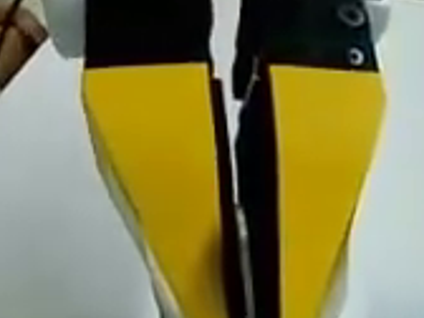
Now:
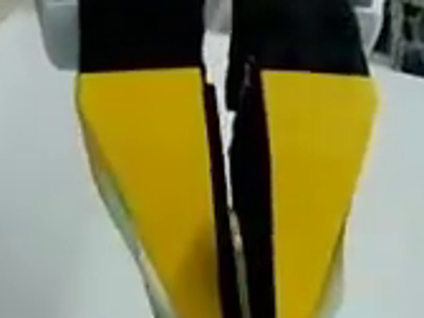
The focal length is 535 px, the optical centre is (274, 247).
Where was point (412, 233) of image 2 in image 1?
out of view
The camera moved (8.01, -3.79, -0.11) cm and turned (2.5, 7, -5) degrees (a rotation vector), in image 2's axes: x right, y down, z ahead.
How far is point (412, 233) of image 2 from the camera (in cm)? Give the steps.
Same point in image 1: out of view, so can't triangulate
Estimated depth ≈ 42.2 cm
